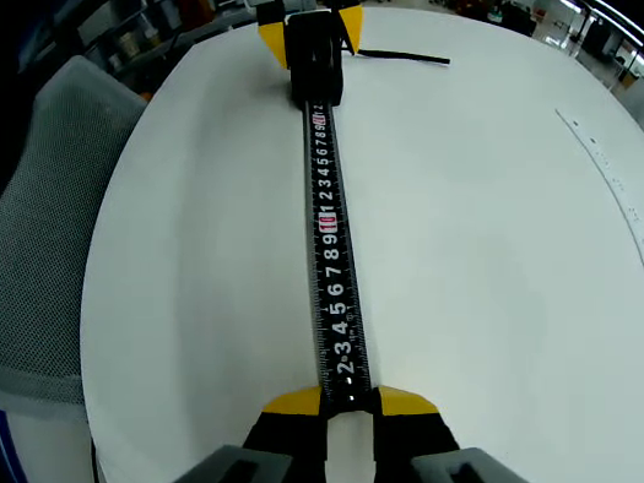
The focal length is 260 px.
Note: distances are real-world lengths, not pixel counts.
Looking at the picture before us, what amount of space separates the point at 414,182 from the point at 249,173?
12.0cm

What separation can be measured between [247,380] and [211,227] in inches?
4.08

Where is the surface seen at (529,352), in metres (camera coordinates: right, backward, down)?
(0.124, -0.108, 0.065)

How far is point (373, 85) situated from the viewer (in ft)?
0.745

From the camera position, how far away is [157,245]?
17.1cm

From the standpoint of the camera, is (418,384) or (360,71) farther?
(360,71)

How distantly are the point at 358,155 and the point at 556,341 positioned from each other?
19.3 centimetres

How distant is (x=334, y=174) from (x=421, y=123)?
104mm

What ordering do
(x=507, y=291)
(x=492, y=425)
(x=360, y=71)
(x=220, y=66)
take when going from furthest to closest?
(x=220, y=66)
(x=360, y=71)
(x=507, y=291)
(x=492, y=425)

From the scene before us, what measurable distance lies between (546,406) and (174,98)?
502 millimetres

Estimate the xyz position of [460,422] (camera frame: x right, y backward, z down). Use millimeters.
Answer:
(72, -99, 97)

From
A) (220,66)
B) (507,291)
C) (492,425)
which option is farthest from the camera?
(220,66)

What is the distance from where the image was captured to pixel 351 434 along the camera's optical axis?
105 mm

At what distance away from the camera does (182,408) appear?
11.9 centimetres

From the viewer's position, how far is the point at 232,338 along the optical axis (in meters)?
0.136

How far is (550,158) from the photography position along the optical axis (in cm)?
17.0

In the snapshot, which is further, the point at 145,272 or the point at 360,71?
the point at 360,71

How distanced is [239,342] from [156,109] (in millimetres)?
346

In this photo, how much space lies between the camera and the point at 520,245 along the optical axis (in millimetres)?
138

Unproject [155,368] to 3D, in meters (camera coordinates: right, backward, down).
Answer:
(-0.115, -0.131, 0.080)

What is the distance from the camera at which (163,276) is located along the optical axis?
0.159 meters

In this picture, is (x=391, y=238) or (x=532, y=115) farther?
(x=532, y=115)

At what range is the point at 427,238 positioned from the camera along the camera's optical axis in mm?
148
